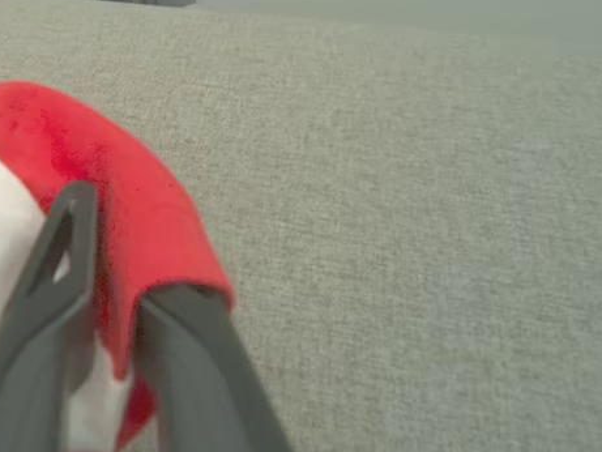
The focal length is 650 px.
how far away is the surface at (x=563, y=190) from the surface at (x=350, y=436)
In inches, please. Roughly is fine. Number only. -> 5
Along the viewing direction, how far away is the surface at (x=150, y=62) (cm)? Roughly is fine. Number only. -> 26
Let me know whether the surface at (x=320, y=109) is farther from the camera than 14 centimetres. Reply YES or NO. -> YES.
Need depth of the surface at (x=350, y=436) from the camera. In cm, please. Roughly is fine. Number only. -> 17
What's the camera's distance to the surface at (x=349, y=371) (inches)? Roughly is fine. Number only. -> 7
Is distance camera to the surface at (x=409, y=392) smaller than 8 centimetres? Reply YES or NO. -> NO.
